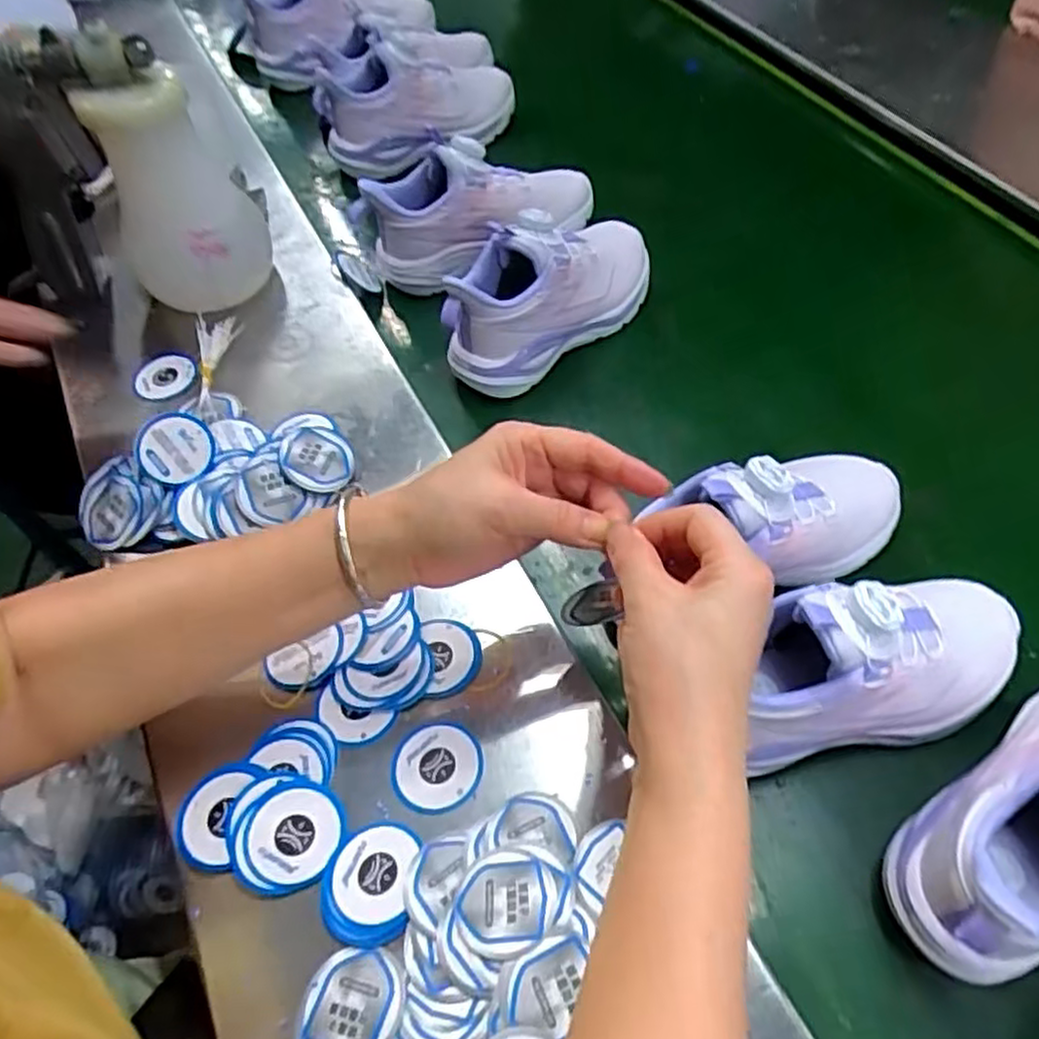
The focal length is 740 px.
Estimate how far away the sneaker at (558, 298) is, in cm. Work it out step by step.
Edges: (447, 361), (641, 232)
Real span across the line of sight ≈ 18.3 cm
Span in the image = √((641 - 447)² + (361 - 232)²) = 233 px
Distance = focal length × real span / span in the image = 740 × 18.3 / 233 = 58.1 cm
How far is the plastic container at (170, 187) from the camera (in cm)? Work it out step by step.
Edges: (147, 69), (233, 308)
Real span across the line of sight ≈ 19.1 cm
Span in the image = √((233 - 147)² + (308 - 69)²) = 254 px
Distance = focal length × real span / span in the image = 740 × 19.1 / 254 = 55.6 cm
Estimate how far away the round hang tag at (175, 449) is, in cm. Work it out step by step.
Edges: (134, 448), (216, 448)
Real span across the line of sight ≈ 5.4 cm
Span in the image = 216 - 134 = 82 px
Distance = focal length × real span / span in the image = 740 × 5.4 / 82 = 48.7 cm
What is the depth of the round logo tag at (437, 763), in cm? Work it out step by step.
Edges: (390, 769), (483, 769)
Real span across the line of sight ≈ 5.1 cm
Span in the image = 483 - 390 = 93 px
Distance = focal length × real span / span in the image = 740 × 5.1 / 93 = 40.6 cm
